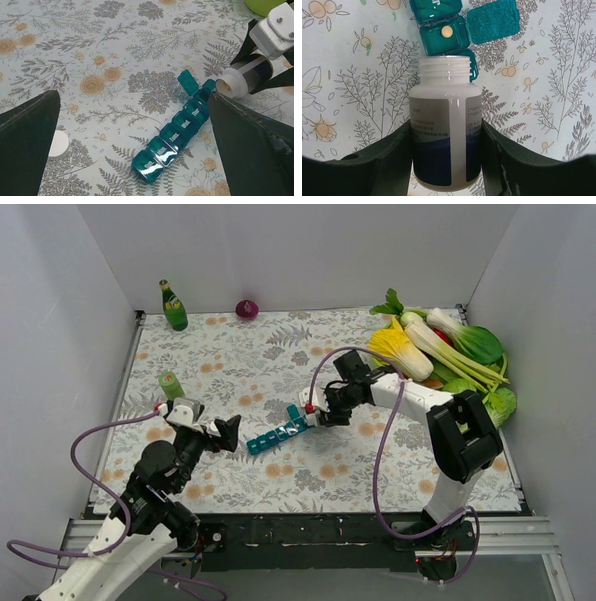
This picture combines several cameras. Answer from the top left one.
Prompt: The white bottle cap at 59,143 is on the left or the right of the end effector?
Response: left

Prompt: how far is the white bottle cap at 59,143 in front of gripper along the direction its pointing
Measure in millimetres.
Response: 62 millimeters

